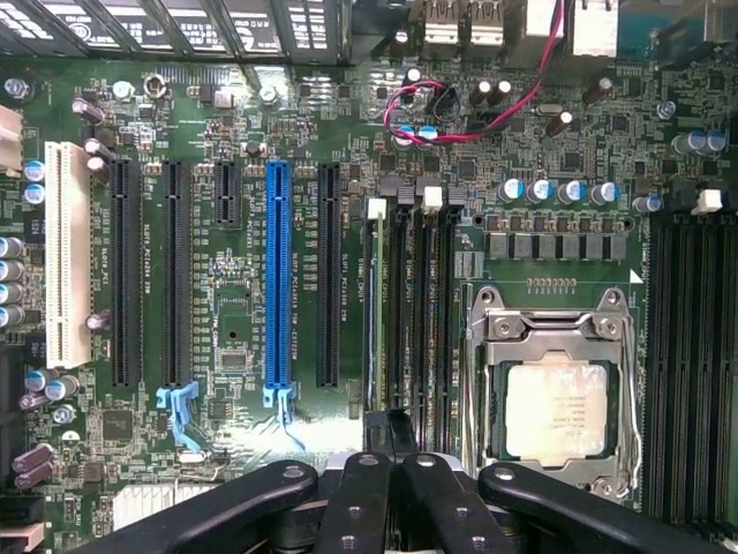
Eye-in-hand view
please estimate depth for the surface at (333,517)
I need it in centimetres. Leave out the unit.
8.2
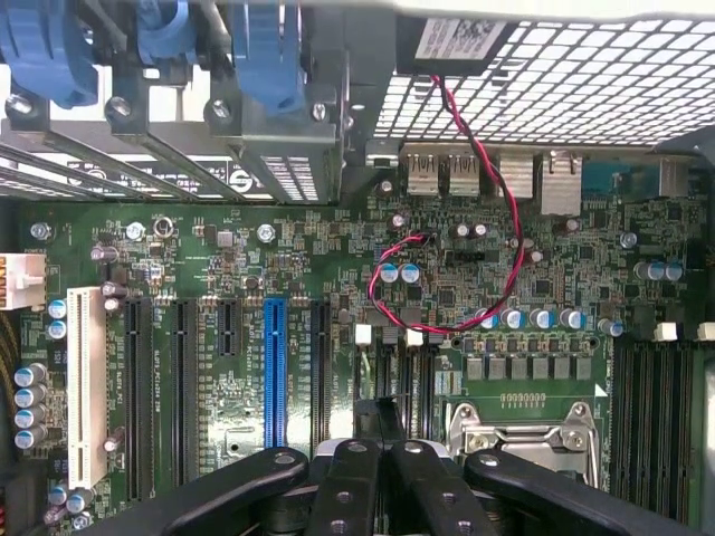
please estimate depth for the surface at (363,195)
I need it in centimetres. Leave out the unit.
20.2
